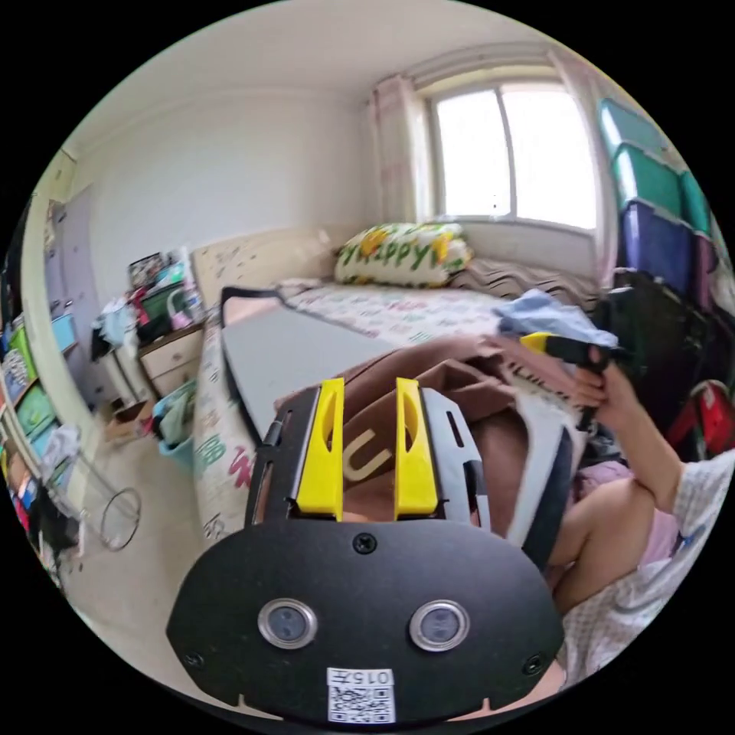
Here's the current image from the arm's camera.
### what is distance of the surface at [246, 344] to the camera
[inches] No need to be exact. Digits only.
36

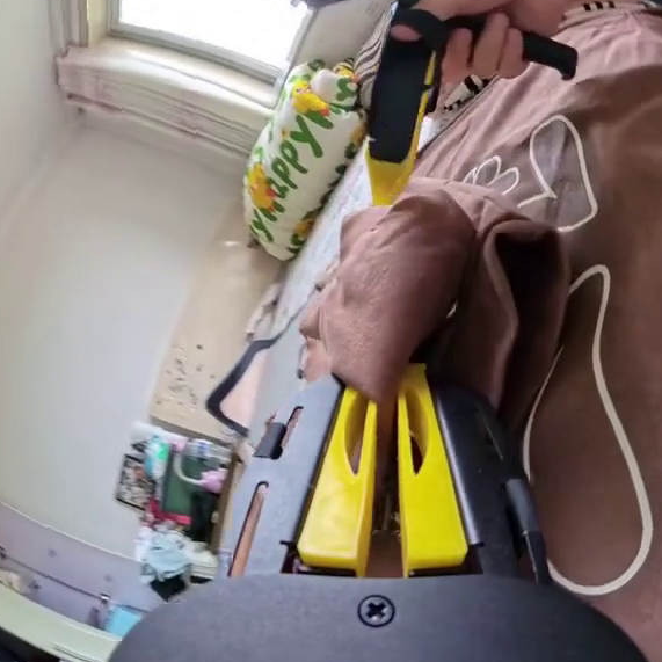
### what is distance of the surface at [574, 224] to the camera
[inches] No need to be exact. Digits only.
7

